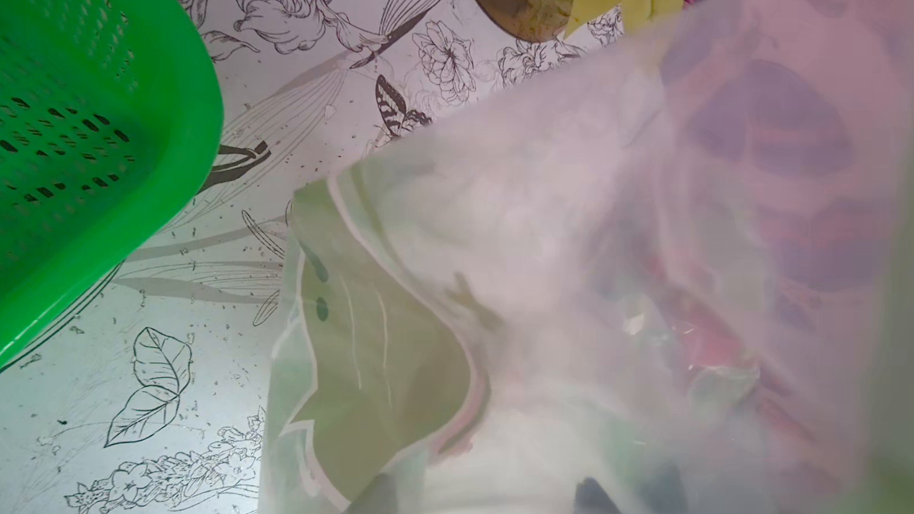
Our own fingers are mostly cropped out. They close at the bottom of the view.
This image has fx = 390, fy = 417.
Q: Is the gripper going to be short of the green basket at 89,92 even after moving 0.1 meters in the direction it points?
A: yes
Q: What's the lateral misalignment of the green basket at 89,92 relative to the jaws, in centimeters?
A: Should be 22.6 centimeters to the left.
